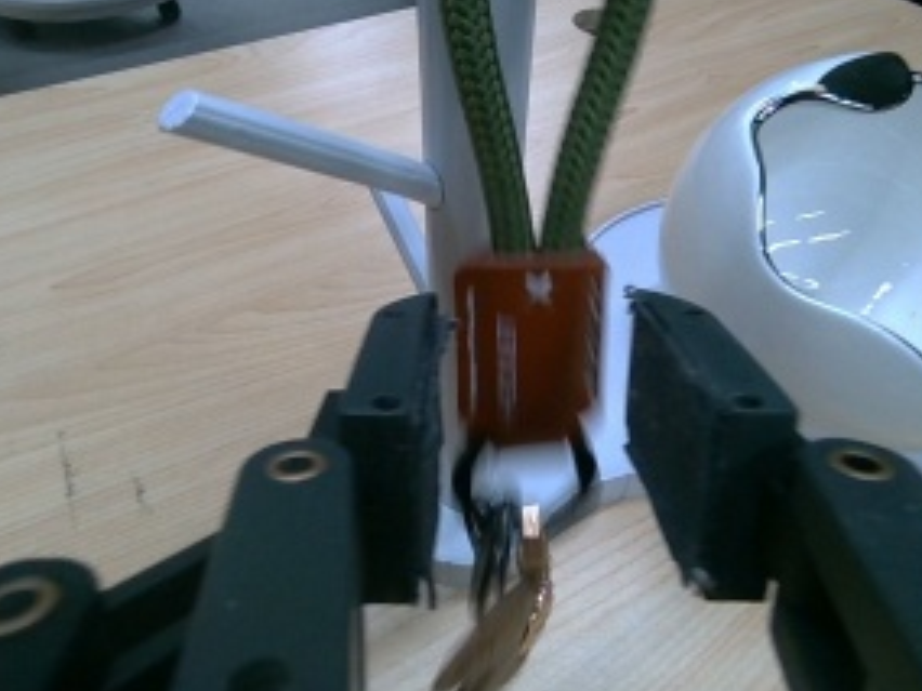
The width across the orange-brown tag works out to 2.0 centimeters.
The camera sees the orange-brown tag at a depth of 9.9 centimeters.
